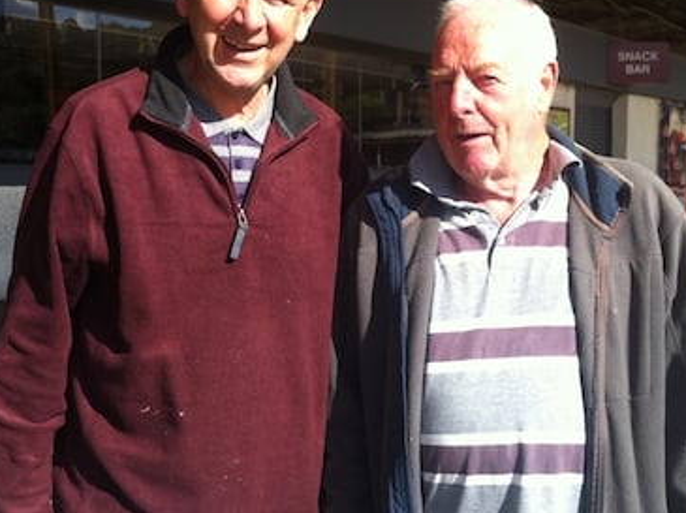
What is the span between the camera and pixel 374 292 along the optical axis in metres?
1.78

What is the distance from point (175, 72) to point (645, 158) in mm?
19465

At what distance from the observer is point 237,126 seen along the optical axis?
1810 mm

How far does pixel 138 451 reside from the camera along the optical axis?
1.71 m

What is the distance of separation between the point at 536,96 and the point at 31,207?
953mm

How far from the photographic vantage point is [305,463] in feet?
5.96

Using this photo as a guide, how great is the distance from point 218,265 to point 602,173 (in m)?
0.72

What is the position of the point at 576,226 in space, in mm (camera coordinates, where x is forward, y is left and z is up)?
(1708, -422, 54)

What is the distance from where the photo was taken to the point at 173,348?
66.6 inches

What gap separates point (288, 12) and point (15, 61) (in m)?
8.56

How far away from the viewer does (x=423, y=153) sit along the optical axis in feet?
6.08

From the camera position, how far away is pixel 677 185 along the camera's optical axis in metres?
21.5

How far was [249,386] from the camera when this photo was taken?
1736 millimetres

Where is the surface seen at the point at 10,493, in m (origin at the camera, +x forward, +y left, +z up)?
(1.71, 0.61, -0.43)

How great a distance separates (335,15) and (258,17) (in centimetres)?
1028

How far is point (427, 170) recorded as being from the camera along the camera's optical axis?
182 cm

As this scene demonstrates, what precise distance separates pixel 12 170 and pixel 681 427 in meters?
8.72

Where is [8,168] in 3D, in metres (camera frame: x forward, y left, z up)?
(9.41, 3.34, 0.88)
